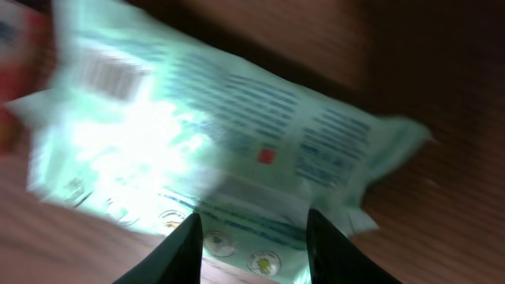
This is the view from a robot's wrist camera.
What lateral offset separates the package at x=177, y=133 from the gripper's fingertips? Reply in plain English.
My estimate is 0.027 m left.
How far does the hand need to go straight ahead to be even with the package at x=177, y=133? Reply in plain English.
It's 0.016 m.
